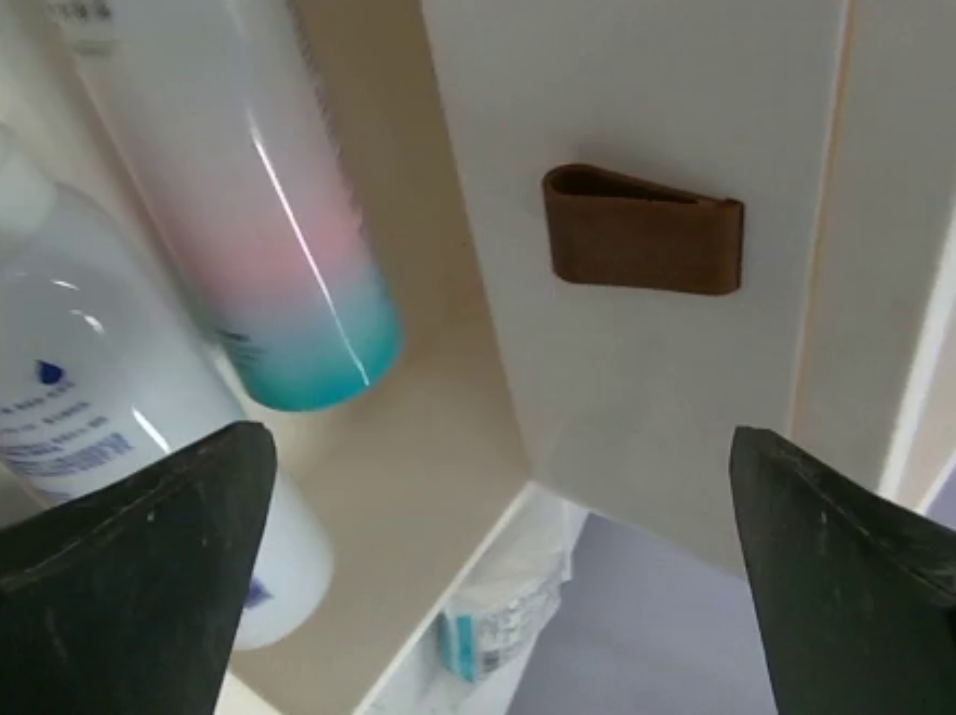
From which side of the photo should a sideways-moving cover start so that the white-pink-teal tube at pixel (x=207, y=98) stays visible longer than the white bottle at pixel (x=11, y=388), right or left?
Left
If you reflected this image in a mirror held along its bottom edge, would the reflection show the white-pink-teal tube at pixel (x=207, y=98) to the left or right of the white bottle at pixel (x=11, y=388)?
Right
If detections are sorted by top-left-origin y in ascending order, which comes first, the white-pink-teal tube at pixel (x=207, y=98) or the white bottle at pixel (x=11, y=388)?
The white-pink-teal tube
